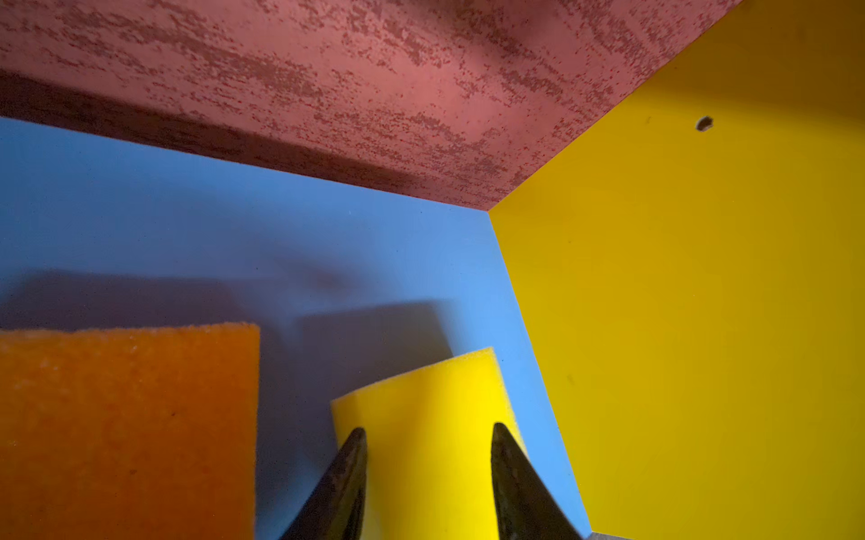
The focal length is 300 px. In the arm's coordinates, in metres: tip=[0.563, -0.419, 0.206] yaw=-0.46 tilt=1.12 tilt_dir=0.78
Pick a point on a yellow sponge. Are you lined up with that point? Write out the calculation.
Yellow sponge: at (428, 415)
Spot straight below the gripper: (405, 446)
Error right in the picture ≈ 0.009 m
Error up in the picture ≈ 0.010 m
Picture right, in the arm's axes = (cos(yaw), sin(yaw)) = (cos(-0.46), sin(-0.46)) = (0.896, -0.444)
Picture up, in the arm's axes = (-sin(yaw), cos(yaw)) = (0.444, 0.896)
Move = error right × picture right + error up × picture up = 0.009 × (0.896, -0.444) + 0.010 × (0.444, 0.896) = (0.013, 0.005) m
Target = tip + move = (0.563, -0.419) + (0.013, 0.005) = (0.576, -0.414) m
Distance to move = √(0.013² + 0.005²) = 0.014 m
Lined up (within 0.02 m)? 0.014 < 0.02, so yes
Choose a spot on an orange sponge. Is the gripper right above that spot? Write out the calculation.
Orange sponge: at (127, 409)
Spot straight below the gripper: (405, 446)
Error right in the picture ≈ -0.076 m
Error up in the picture ≈ 0.007 m
Picture right, in the arm's axes = (cos(yaw), sin(yaw)) = (cos(-0.46), sin(-0.46)) = (0.896, -0.444)
Picture up, in the arm's axes = (-sin(yaw), cos(yaw)) = (0.444, 0.896)
Move = error right × picture right + error up × picture up = -0.076 × (0.896, -0.444) + 0.007 × (0.444, 0.896) = (-0.065, 0.040) m
Target = tip + move = (0.563, -0.419) + (-0.065, 0.040) = (0.498, -0.379) m
Distance to move = √((-0.065)² + 0.040²) = 0.076 m
Lined up (within 0.02 m)? 0.076 ≥ 0.02, so no
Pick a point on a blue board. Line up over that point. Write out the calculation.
Blue board: at (145, 235)
Spot straight below the gripper: (405, 446)
Error right in the picture ≈ -0.094 m
Error up in the picture ≈ 0.062 m
Picture right, in the arm's axes = (cos(yaw), sin(yaw)) = (cos(-0.46), sin(-0.46)) = (0.896, -0.444)
Picture up, in the arm's axes = (-sin(yaw), cos(yaw)) = (0.444, 0.896)
Move = error right × picture right + error up × picture up = -0.094 × (0.896, -0.444) + 0.062 × (0.444, 0.896) = (-0.057, 0.097) m
Target = tip + move = (0.563, -0.419) + (-0.057, 0.097) = (0.506, -0.322) m
Distance to move = √((-0.057)² + 0.097²) = 0.113 m
Lined up to begin with (within 0.02 m)? 0.113 ≥ 0.02, so no
